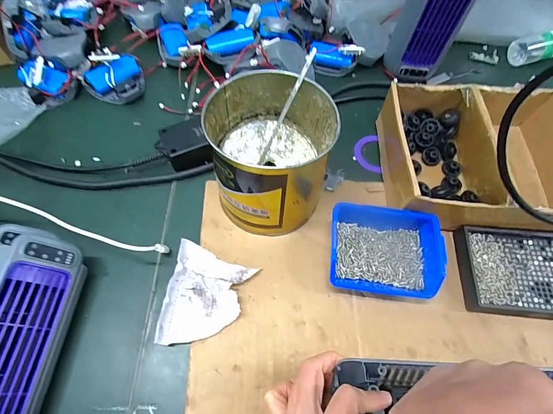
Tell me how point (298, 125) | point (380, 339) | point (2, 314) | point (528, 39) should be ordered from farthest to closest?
point (528, 39), point (298, 125), point (380, 339), point (2, 314)

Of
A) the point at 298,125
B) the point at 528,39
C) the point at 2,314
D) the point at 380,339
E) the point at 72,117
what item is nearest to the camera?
the point at 2,314

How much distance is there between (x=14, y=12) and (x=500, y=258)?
0.67 meters

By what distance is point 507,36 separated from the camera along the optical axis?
532 mm

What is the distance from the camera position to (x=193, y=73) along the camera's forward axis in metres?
0.48

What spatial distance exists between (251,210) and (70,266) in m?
0.18

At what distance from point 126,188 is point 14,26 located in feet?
0.90

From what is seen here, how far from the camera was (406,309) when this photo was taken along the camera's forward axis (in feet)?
1.10

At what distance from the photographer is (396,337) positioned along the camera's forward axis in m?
0.32

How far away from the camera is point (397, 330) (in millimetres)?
324

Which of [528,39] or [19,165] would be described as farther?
[528,39]

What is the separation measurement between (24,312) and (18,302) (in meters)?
0.01

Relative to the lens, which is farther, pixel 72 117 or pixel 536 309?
pixel 72 117

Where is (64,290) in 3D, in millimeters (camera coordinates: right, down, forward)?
(-195, 77, 296)

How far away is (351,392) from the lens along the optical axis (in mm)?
235

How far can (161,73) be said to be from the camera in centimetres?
47.7

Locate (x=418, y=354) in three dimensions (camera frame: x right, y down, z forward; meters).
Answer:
(0.139, 0.144, 0.315)

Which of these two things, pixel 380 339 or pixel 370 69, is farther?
pixel 370 69

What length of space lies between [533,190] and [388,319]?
0.838 feet

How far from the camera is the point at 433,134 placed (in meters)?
0.42

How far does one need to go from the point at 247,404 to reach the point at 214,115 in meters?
0.27

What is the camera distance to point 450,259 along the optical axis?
368 mm

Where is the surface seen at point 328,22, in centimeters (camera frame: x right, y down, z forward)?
(8.5, -30.2, 52.8)
